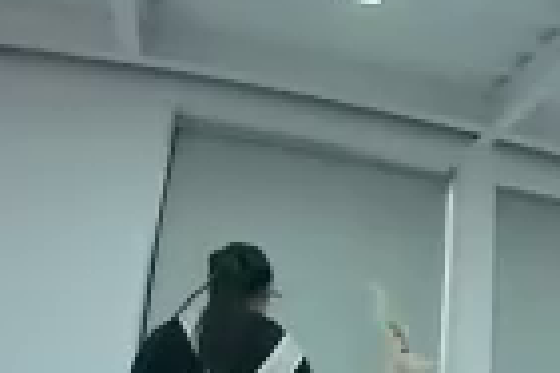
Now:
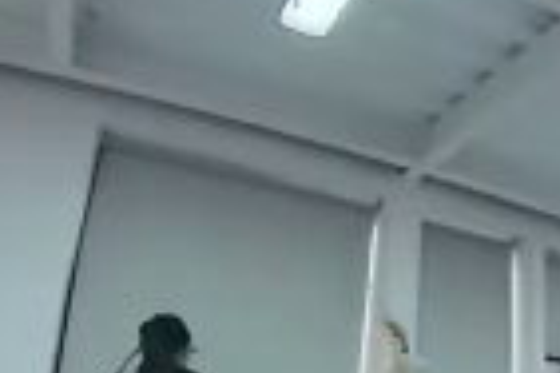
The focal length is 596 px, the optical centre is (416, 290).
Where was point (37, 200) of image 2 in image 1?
[114, 184]
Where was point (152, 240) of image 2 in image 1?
[230, 216]
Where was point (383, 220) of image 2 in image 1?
[457, 187]
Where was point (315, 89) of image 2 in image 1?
[379, 58]
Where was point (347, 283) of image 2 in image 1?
[426, 252]
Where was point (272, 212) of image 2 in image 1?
[344, 184]
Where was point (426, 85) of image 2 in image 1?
[491, 48]
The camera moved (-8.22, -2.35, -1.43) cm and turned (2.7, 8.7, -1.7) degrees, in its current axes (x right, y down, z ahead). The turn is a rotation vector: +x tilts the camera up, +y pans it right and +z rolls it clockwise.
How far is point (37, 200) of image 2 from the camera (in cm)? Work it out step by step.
Same point in image 1: (114, 184)
Lens distortion: too large to triangulate
Depth by eye ≈ 251.0 cm
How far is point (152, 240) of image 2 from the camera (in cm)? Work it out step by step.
Same point in image 1: (230, 216)
Lens distortion: too large to triangulate
Depth by eye ≈ 284.7 cm
